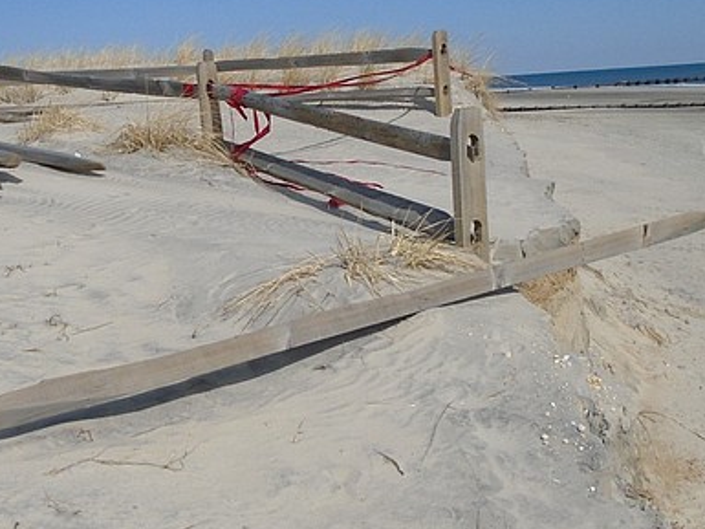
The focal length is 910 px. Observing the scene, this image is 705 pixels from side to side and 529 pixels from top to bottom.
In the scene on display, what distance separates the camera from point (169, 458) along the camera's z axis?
3.37 meters

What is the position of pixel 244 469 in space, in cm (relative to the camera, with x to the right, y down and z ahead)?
(-39, 73, 335)

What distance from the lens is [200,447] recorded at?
3.49 metres

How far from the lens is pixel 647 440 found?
4.49 meters

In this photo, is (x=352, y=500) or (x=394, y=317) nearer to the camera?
(x=352, y=500)

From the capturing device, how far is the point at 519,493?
10.9 ft

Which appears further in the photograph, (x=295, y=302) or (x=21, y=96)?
(x=21, y=96)

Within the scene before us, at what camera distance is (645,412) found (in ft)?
15.9

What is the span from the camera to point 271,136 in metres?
10.7

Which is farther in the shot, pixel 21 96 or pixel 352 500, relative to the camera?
pixel 21 96

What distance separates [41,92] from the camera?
1542 cm

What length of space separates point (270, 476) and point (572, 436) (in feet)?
4.08

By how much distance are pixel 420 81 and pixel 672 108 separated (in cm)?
1207

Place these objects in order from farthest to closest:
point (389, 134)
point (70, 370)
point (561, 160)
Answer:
point (561, 160), point (389, 134), point (70, 370)

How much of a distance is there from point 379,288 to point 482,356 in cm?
66

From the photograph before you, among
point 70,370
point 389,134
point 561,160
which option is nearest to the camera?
point 70,370

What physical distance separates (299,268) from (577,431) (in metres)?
1.64

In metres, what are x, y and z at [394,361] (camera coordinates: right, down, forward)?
(0.18, 0.42, 4.09)

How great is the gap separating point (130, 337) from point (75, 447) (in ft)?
3.56

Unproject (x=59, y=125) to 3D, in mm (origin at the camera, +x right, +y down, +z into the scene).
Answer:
(-3408, -1612, 10298)

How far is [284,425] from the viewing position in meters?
3.66

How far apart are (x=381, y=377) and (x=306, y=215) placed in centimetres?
281

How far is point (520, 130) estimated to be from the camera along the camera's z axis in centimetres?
1595
